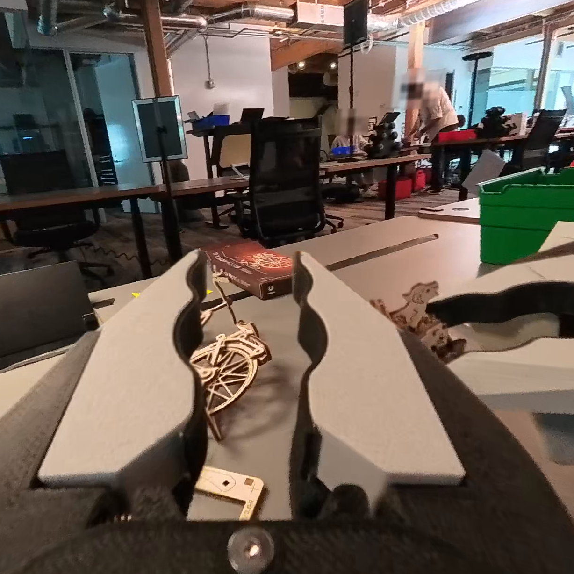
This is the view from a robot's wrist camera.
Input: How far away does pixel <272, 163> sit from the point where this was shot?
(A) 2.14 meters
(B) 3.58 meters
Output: A
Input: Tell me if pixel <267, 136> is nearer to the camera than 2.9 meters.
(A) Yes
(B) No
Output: A
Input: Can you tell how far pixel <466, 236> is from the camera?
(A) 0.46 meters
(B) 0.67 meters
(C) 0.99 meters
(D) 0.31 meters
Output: B
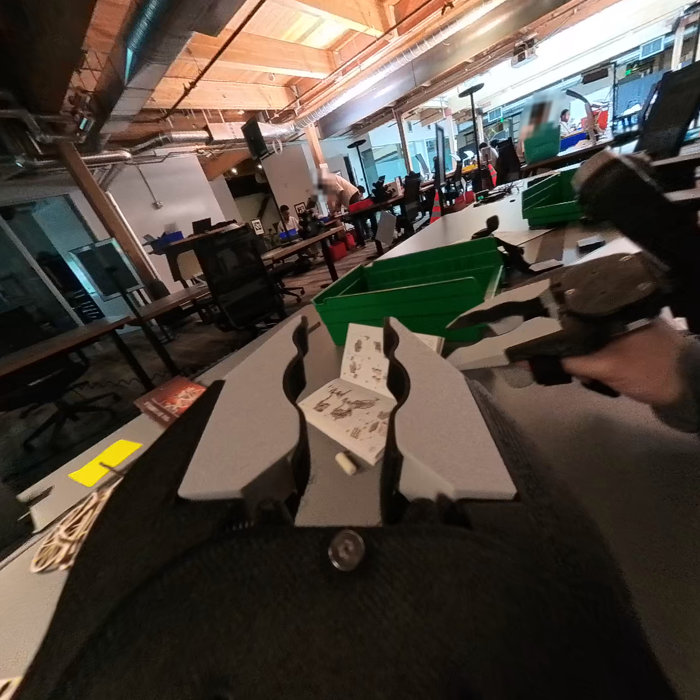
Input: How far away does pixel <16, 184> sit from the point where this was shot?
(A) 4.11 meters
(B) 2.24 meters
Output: A
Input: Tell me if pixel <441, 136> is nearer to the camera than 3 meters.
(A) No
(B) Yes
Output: B
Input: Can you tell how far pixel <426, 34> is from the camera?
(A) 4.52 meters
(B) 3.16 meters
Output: A
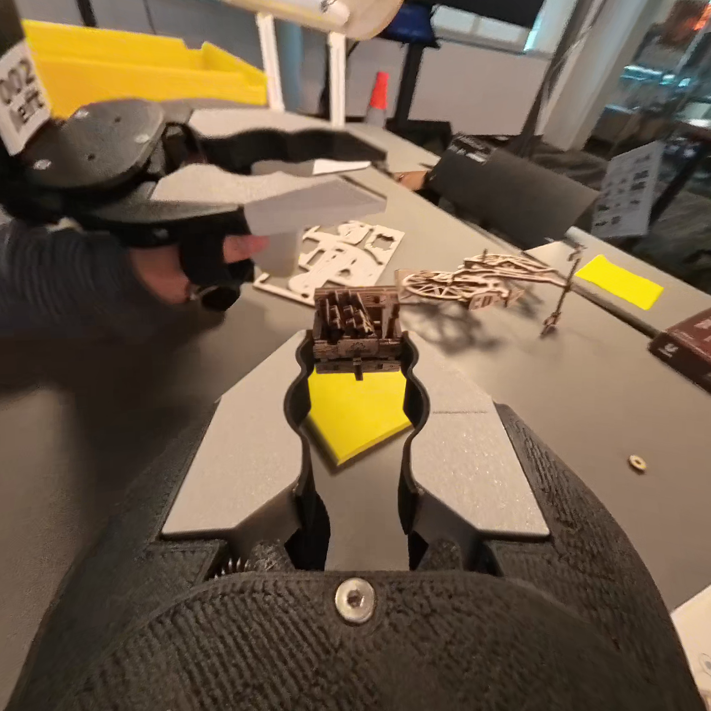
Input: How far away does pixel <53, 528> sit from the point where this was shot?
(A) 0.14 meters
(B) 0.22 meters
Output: A
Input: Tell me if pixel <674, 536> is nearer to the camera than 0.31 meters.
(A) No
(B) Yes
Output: B
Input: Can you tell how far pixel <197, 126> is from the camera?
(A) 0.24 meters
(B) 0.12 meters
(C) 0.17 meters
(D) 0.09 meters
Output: C
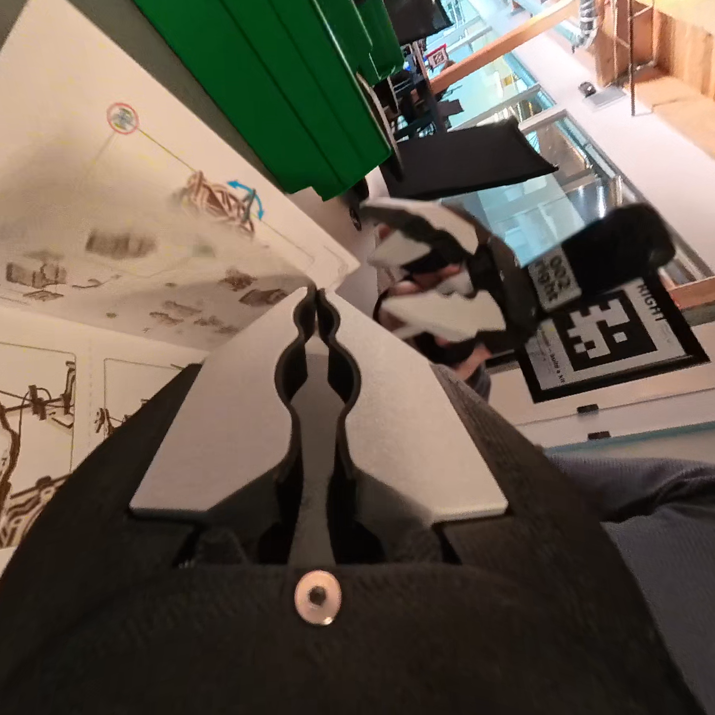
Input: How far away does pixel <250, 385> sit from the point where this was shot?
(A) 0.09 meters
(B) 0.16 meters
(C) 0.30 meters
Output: A
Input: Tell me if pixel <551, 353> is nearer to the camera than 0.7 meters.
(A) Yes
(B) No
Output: B
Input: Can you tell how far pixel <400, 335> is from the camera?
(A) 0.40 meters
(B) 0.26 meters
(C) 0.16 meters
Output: B
